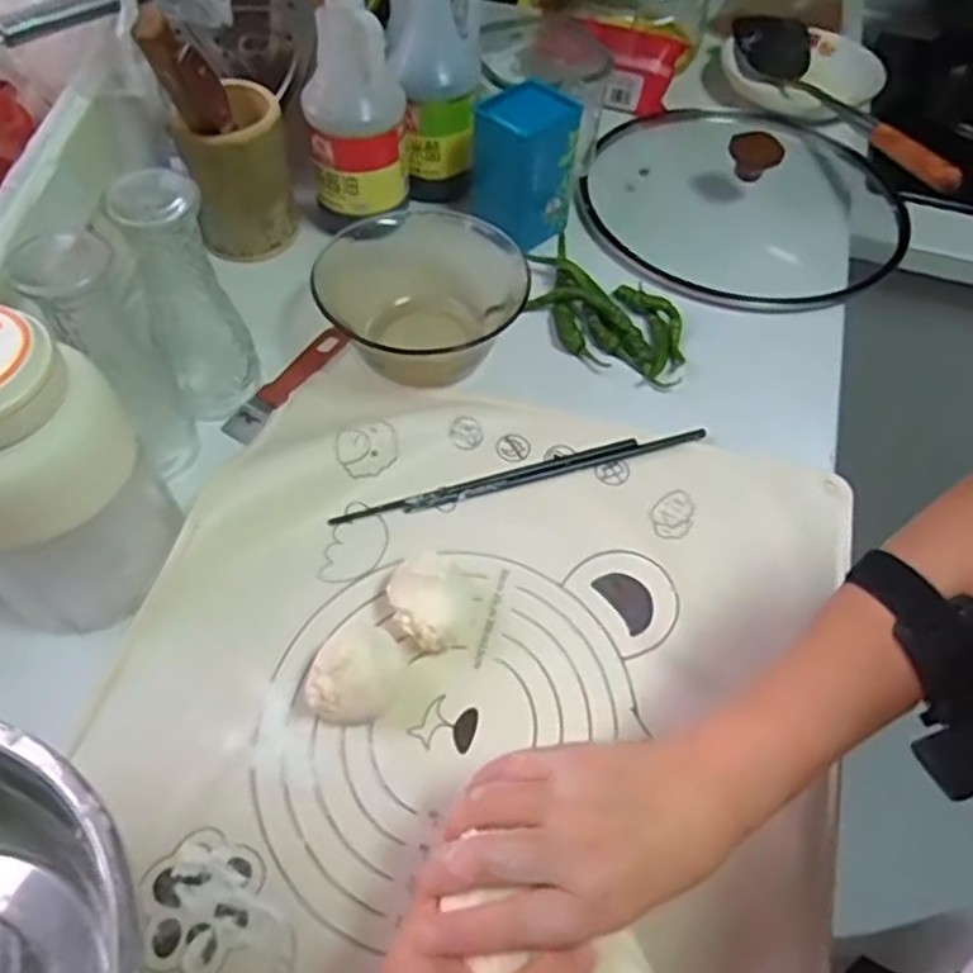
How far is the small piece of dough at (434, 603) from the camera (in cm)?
49.0
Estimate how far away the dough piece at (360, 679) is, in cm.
46.3
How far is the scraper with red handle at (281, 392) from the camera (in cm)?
62.1
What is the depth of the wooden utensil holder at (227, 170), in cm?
67.4
